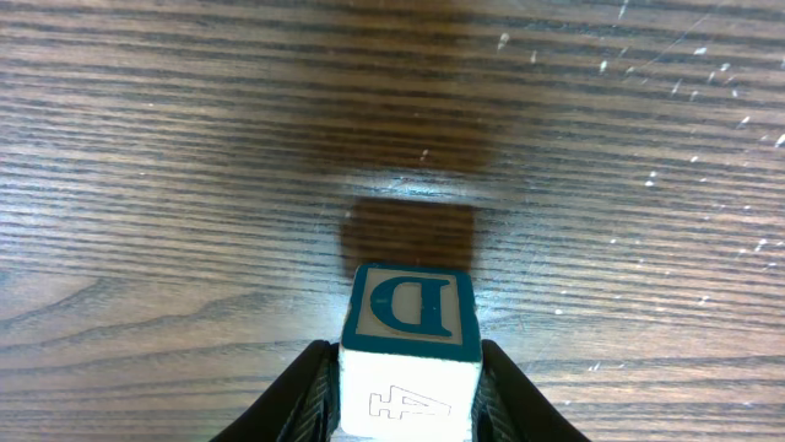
1. Please give the horizontal and the vertical move that line up the jaws with the cube at pixel (410, 354). In cm, please.
right 0.4 cm, up 1.3 cm
